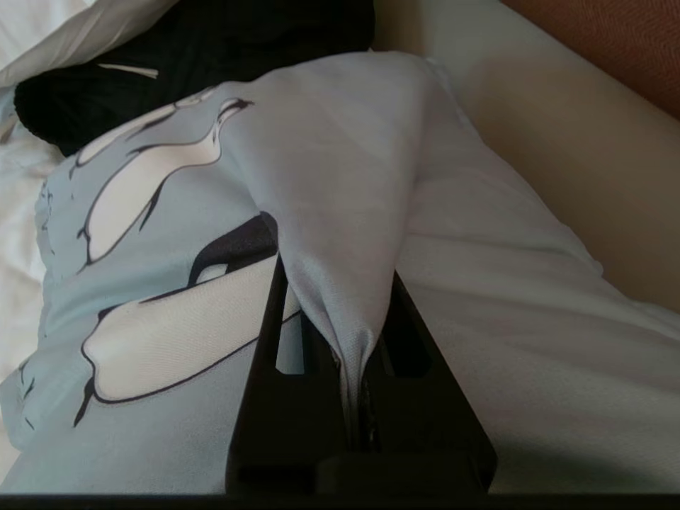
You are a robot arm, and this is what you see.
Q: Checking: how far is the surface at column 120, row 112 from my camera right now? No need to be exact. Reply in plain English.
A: The surface at column 120, row 112 is at a depth of 0.47 meters.
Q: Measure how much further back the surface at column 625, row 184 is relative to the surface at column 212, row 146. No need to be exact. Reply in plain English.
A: Seen from the camera, the surface at column 625, row 184 lies further off than the surface at column 212, row 146 by about 0.12 meters.
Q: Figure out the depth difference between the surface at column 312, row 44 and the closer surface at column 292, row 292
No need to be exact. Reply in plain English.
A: The front-to-back separation from the surface at column 292, row 292 back to the surface at column 312, row 44 is 0.39 meters.
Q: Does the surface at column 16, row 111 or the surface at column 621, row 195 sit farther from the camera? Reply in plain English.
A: Out of the surface at column 16, row 111 and the surface at column 621, row 195, the one further from the camera is the surface at column 16, row 111.
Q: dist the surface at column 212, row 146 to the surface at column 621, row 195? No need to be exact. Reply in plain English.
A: Measured in 3D, the distance from the surface at column 212, row 146 to the surface at column 621, row 195 is 0.25 meters.
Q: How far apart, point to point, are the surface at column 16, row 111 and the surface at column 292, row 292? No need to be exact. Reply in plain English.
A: The segment joining the surface at column 16, row 111 and the surface at column 292, row 292 has a length of 0.56 meters.
